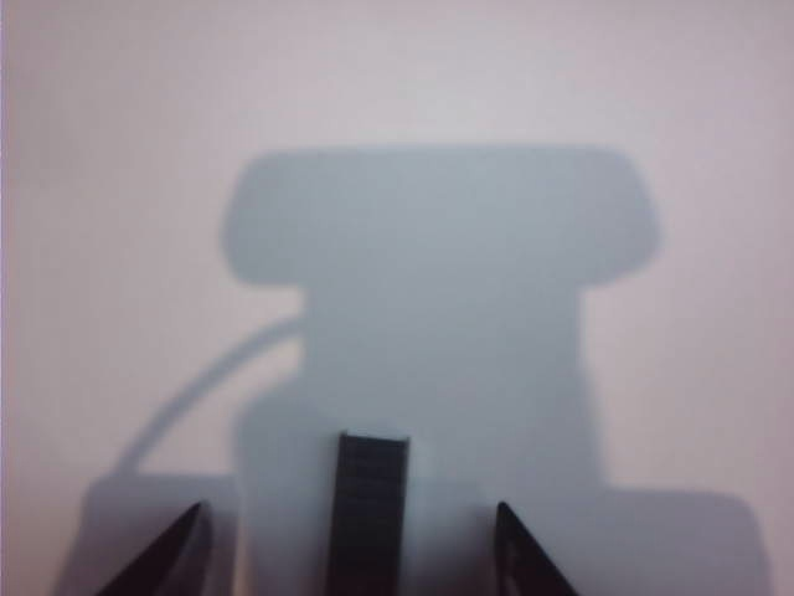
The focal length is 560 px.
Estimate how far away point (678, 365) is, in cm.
10.1
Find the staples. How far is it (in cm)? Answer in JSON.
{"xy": [367, 509], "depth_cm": 9.8}
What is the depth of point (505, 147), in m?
0.106
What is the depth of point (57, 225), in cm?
11.3
